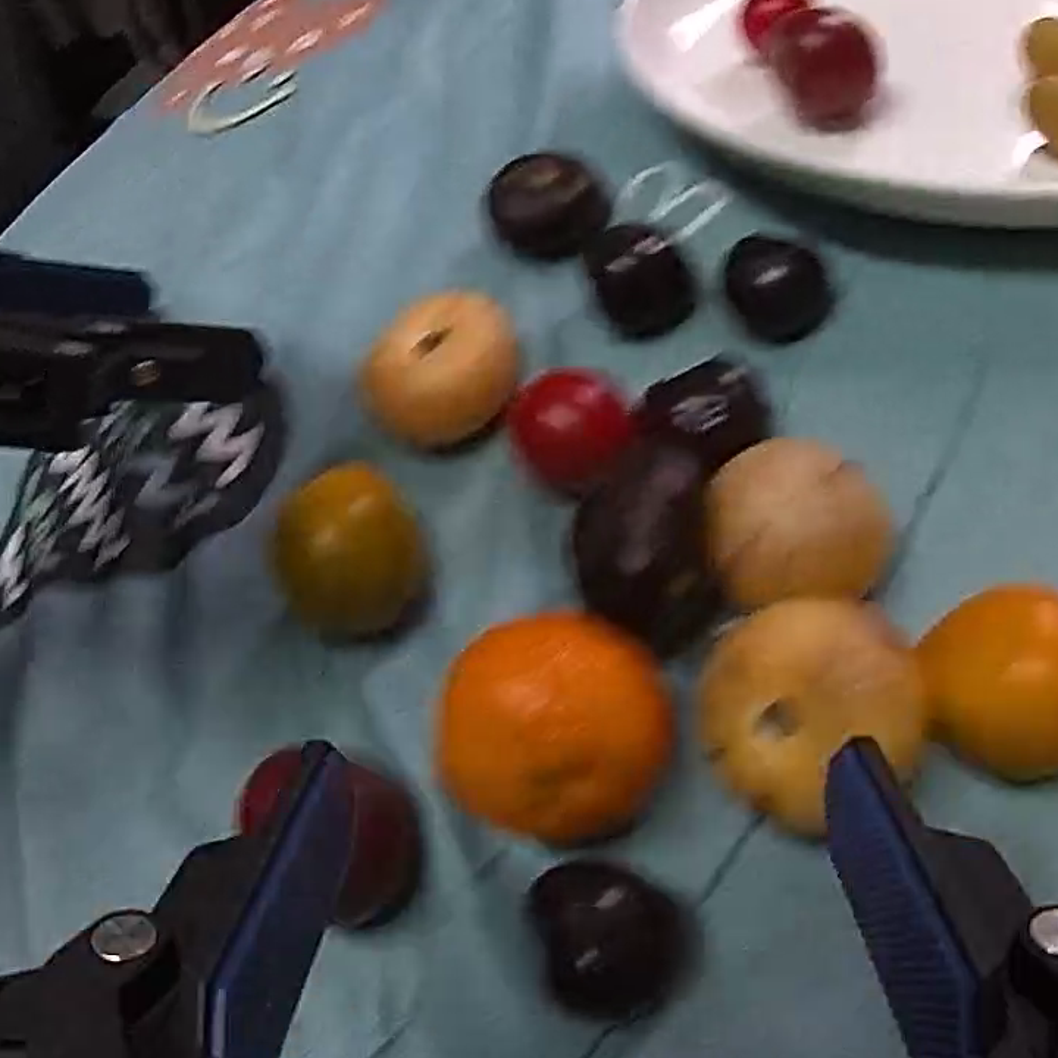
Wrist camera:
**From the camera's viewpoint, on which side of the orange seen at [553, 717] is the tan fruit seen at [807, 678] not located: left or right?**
Left

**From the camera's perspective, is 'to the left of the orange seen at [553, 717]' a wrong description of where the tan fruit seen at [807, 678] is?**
Yes

